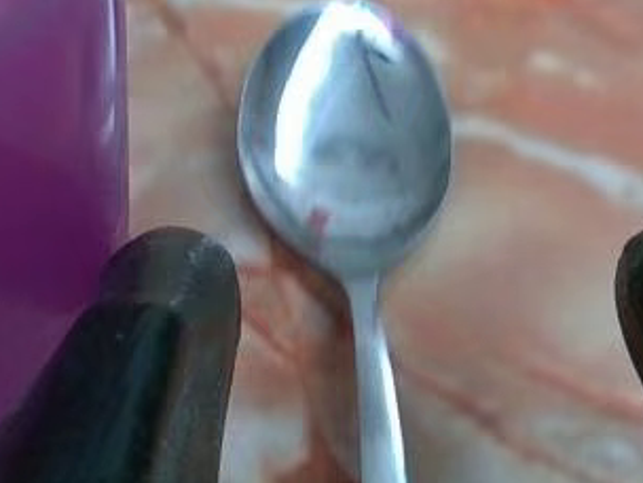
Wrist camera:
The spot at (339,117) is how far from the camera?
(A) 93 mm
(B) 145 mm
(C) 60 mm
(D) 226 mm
B
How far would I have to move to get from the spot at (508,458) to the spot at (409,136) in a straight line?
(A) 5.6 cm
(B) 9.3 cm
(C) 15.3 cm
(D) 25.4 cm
A
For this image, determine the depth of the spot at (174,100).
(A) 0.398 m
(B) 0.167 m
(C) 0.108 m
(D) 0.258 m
B
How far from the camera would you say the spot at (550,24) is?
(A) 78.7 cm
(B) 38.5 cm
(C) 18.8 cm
C
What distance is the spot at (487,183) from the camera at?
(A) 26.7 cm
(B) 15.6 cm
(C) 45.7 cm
B
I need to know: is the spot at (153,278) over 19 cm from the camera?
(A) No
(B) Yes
A
